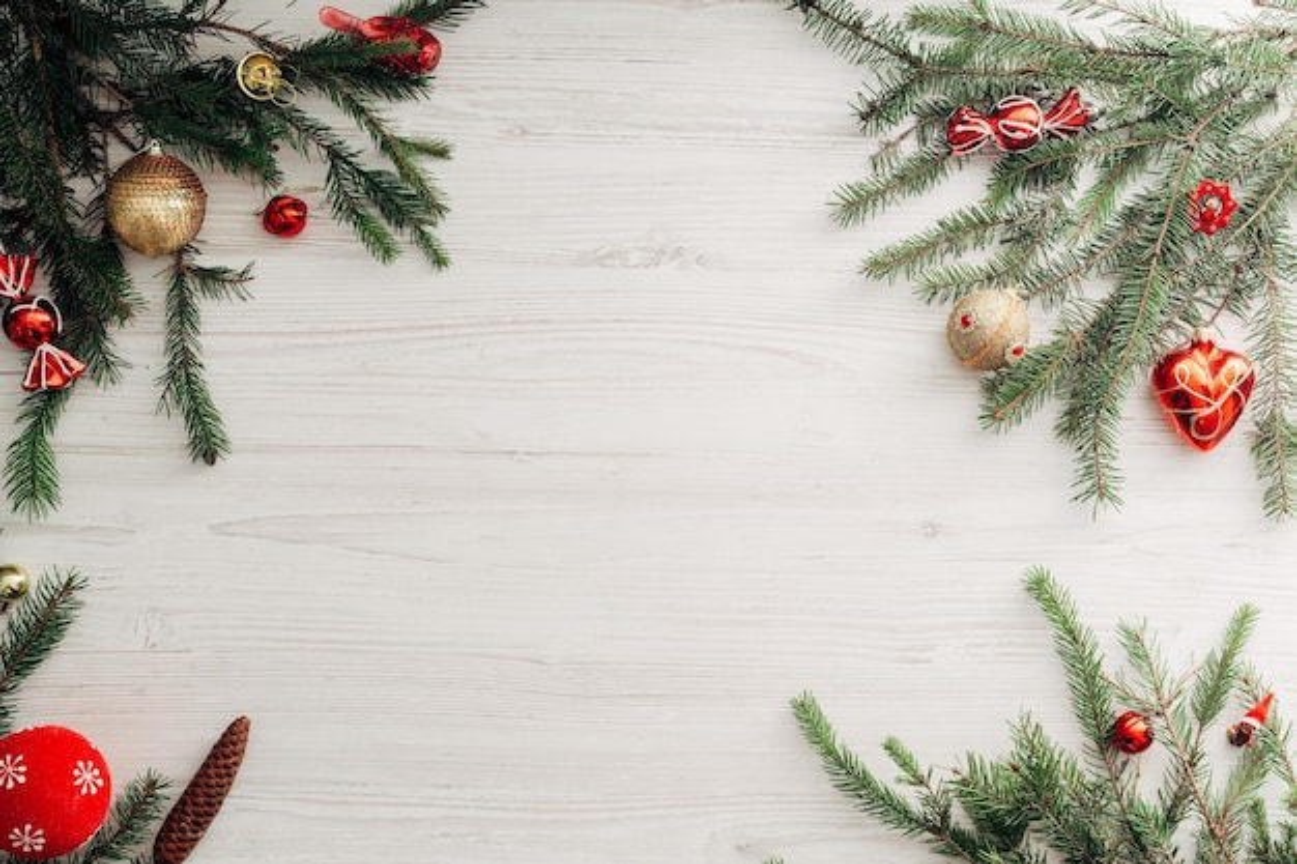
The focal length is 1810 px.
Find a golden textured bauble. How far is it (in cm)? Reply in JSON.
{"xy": [154, 202], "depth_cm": 108.5}
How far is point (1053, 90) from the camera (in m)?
1.131
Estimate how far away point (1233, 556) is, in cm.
115.1
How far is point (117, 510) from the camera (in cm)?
113.0
